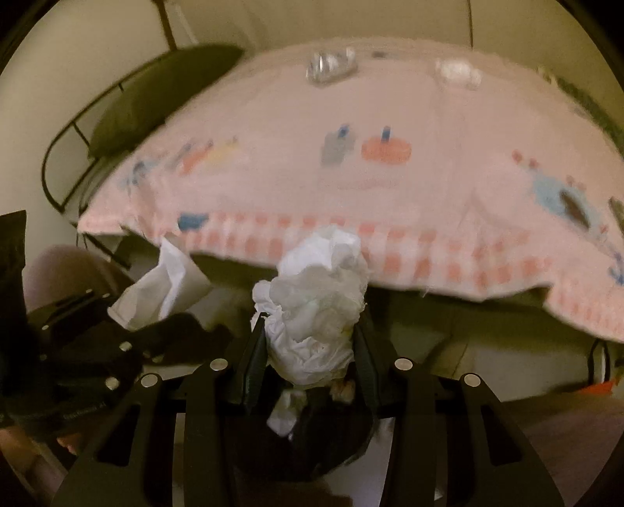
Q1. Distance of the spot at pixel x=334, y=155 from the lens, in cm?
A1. Its depth is about 20.3 centimetres.

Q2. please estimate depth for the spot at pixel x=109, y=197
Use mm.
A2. I'd say 322 millimetres.

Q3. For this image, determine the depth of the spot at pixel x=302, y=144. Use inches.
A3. It's roughly 8.9 inches from the lens.

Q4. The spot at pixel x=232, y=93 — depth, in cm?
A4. I'd estimate 42.8 centimetres.

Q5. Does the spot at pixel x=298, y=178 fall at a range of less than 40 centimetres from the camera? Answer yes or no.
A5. Yes.

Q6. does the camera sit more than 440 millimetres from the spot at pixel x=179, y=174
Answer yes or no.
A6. No.

